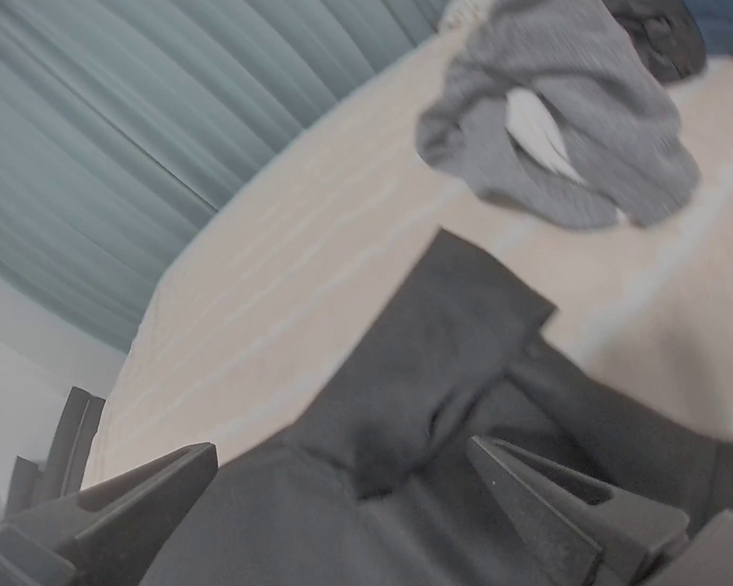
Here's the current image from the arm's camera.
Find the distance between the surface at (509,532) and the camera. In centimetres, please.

Estimated at 7.8 cm.

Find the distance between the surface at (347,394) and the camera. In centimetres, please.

Estimated at 14.6 cm.

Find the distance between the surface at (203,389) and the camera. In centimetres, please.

Estimated at 27.2 cm.

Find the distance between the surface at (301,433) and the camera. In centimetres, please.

Estimated at 14.5 cm.

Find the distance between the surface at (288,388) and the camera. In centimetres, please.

Estimated at 19.6 cm.

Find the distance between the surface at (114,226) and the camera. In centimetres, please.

Estimated at 114.6 cm.

